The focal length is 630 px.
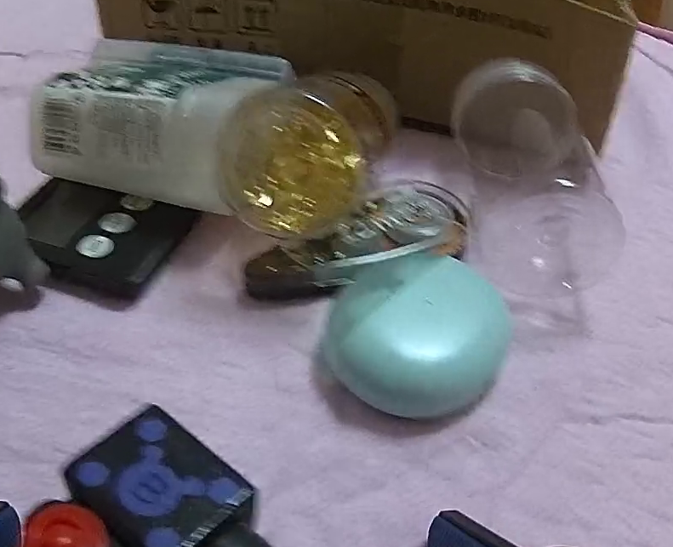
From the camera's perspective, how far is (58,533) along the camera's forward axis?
111 mm

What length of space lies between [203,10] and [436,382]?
8.12 inches

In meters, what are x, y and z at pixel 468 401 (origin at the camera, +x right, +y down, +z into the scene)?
(0.038, 0.035, 0.174)

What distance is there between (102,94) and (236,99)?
48 mm

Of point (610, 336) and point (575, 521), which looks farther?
point (610, 336)

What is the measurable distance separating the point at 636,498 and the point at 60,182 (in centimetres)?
23.4

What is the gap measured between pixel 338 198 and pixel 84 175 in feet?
0.305

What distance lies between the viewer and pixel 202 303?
0.666 feet

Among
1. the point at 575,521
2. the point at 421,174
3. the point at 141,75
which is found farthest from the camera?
the point at 421,174

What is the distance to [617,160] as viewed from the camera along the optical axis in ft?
0.972

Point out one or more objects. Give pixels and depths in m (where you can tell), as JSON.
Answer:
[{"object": "black scale", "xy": [107, 238], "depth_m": 0.210}, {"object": "white bottle", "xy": [128, 139], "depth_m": 0.201}, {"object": "clear capsule", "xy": [538, 165]}, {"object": "teal oval case", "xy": [418, 346], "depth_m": 0.170}]

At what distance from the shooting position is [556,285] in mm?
222

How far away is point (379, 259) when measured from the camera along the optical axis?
204 mm

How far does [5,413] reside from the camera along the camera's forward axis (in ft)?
0.540

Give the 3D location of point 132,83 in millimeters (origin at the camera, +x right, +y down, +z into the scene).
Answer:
(-67, -67, 204)

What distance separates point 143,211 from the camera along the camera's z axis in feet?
0.728

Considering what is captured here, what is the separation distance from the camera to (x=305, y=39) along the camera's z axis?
0.902 ft

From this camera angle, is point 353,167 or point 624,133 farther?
point 624,133
